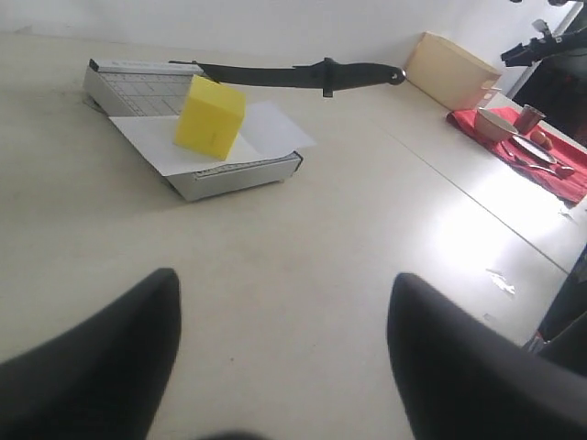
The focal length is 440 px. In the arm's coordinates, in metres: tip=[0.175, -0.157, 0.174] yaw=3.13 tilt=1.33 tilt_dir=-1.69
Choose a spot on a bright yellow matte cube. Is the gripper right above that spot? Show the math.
Bright yellow matte cube: at (213, 114)
Going straight down, the gripper lands: below the picture
Error right in the picture ≈ -0.025 m
Error up in the picture ≈ 0.345 m
Picture right, in the arm's axes = (cos(yaw), sin(yaw)) = (cos(3.13), sin(3.13)) = (-1.000, 0.012)
Picture up, in the arm's axes = (-sin(yaw), cos(yaw)) = (-0.012, -1.000)
Move = error right × picture right + error up × picture up = -0.025 × (-1.000, 0.012) + 0.345 × (-0.012, -1.000) = (0.021, -0.345) m
Target = tip + move = (0.175, -0.157) + (0.021, -0.345) = (0.196, -0.502) m
Length of the move = √(0.021² + (-0.345)²) = 0.346 m
Lined up (within 0.02 m)? 0.346 ≥ 0.02, so no
